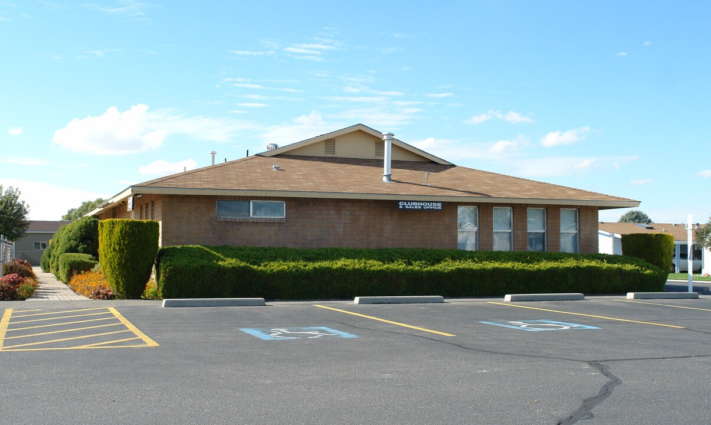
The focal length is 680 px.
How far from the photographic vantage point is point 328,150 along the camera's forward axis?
27.4 meters

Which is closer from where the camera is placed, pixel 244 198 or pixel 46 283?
pixel 244 198

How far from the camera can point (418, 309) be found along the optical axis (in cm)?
1609

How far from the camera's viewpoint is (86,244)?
2844cm

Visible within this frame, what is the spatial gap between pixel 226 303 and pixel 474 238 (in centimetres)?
1023

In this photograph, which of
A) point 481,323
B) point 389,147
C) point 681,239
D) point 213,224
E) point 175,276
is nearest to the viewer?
point 481,323

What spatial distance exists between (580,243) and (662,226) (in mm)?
49590

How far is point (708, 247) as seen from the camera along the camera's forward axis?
50.9 meters

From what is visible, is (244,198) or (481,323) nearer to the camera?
(481,323)

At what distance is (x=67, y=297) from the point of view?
18297 millimetres

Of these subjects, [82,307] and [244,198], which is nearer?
[82,307]

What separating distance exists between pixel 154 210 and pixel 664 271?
1742cm

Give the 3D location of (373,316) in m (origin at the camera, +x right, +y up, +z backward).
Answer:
(0.37, -2.15, -14.09)

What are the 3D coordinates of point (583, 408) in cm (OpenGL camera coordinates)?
(211, -182, -631)

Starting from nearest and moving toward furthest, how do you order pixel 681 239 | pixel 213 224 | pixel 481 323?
pixel 481 323 → pixel 213 224 → pixel 681 239

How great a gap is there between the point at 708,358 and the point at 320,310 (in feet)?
27.2

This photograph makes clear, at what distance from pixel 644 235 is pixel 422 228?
8.24 metres

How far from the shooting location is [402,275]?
19.5 meters

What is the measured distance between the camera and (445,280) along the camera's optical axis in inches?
784

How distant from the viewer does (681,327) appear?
12.9 metres

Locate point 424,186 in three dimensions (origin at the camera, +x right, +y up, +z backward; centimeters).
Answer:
(236, 88, -2334)

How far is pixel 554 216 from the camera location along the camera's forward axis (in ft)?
79.8

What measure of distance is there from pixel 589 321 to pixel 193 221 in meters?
11.9
